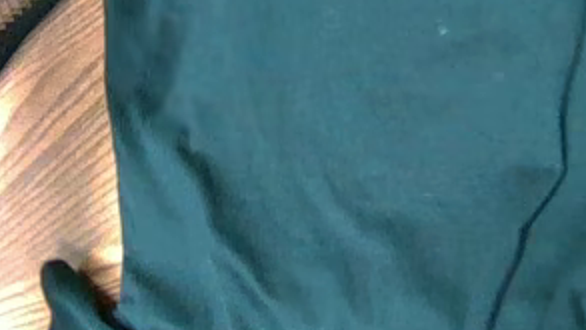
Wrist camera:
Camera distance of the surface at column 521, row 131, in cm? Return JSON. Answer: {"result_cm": 27.3}
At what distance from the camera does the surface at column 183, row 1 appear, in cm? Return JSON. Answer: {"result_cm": 38.3}
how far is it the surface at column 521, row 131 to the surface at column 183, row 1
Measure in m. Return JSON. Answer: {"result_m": 0.206}
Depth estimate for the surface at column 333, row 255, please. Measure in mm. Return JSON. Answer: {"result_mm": 332}
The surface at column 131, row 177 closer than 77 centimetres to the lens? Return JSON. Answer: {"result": true}
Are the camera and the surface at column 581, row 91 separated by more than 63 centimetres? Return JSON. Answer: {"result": false}
